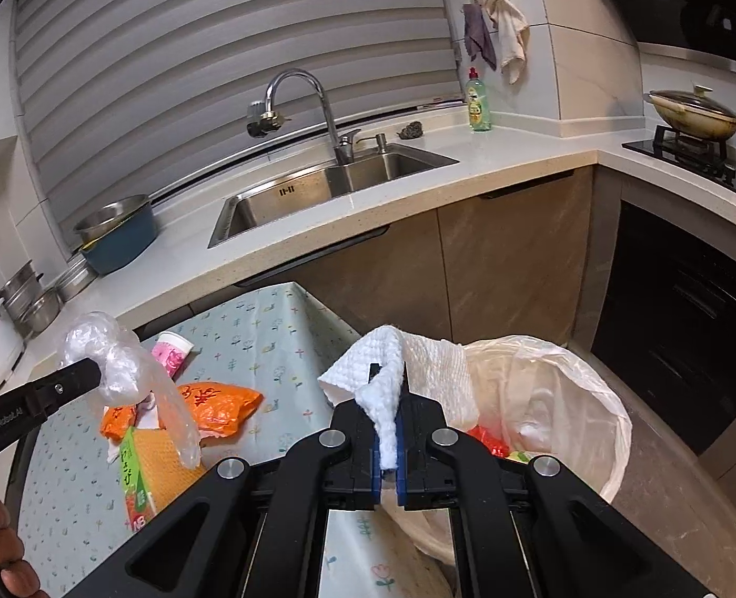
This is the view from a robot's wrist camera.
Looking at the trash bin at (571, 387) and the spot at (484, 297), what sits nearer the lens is the trash bin at (571, 387).
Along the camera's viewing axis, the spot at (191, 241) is 68.4 cm out.
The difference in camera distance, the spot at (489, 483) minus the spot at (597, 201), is -65.3 cm.
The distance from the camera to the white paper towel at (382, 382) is 10.7 cm.
